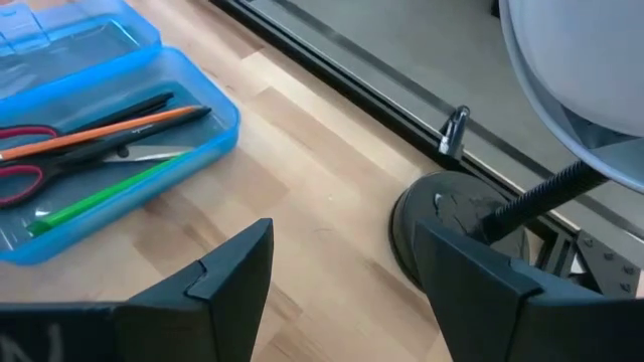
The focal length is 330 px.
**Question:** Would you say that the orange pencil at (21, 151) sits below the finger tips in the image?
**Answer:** No.

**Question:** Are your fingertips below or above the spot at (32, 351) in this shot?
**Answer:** Above.

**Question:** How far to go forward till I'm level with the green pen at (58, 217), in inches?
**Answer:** Approx. 4.9 in.

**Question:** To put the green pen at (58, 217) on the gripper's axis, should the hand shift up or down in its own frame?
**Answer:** Down.

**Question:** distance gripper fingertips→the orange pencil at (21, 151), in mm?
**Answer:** Approx. 299 mm.

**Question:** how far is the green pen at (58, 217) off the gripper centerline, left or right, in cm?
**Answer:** 20.9 cm left.

